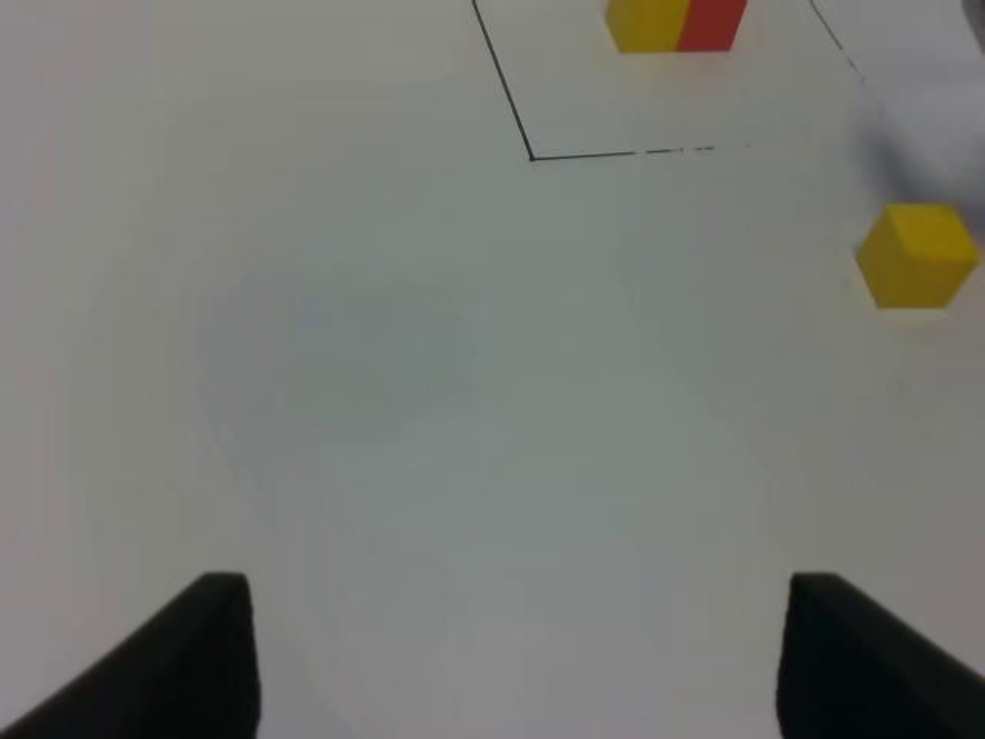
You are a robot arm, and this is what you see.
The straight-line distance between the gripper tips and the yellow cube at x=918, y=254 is 38.7 centimetres.
